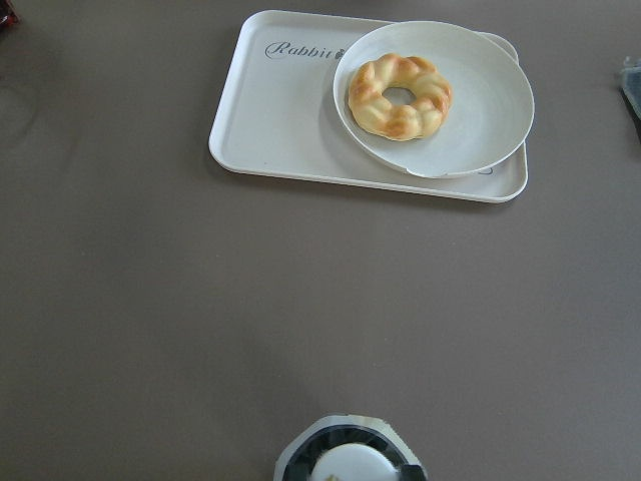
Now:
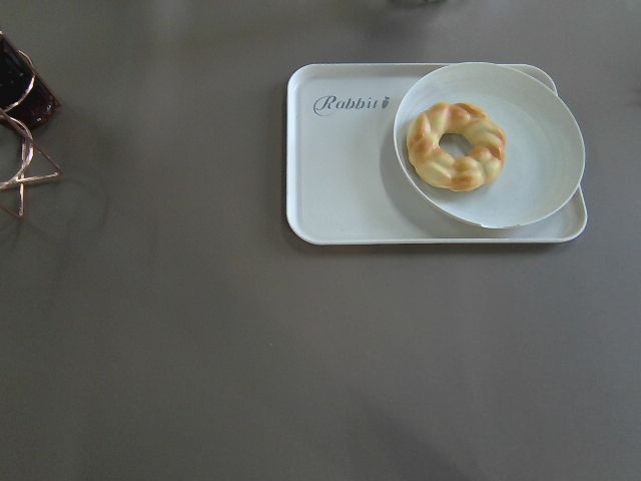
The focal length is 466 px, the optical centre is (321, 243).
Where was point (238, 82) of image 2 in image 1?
[196, 21]
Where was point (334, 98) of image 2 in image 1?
[287, 44]
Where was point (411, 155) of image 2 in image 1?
[350, 99]
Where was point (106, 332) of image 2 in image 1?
out of view
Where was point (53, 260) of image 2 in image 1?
out of view
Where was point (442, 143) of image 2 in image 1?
[387, 94]
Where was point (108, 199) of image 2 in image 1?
[39, 108]
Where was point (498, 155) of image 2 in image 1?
[440, 108]
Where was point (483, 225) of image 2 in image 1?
[409, 171]
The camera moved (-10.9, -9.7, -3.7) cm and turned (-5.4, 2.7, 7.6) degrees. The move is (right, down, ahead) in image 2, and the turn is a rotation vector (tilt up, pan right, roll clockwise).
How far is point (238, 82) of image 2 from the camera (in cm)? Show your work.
Match in image 1: (196, 21)
Lens distortion: small
Corrected for the turn = (196, 21) rotated by (5.4, -2.7, -7.6) degrees = (132, -18)
Parallax in x = 132 − 238 = -106 px
Pixels from centre = 132 − 321 = -189 px
Depth = (focal length × move right − pixels from centre × move ahead) / parallax = (466 × (-10.9) − (-189) × (-3.7)) / (-106) = (-5079.4 − 699.3) / (-106) = -5778.7 / (-106) = 54.5 cm
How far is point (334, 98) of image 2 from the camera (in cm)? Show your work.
Match in image 1: (287, 44)
Lens distortion: small
Corrected for the turn = (287, 44) rotated by (5.4, -2.7, -7.6) degrees = (232, -3)
Parallax in x = 232 − 334 = -102 px
Pixels from centre = 232 − 321 = -89 px
Depth = (focal length × move right − pixels from centre × move ahead) / parallax = (466 × (-10.9) − (-89) × (-3.7)) / (-102) = (-5079.4 − 329.3) / (-102) = -5408.7 / (-102) = 53.0 cm
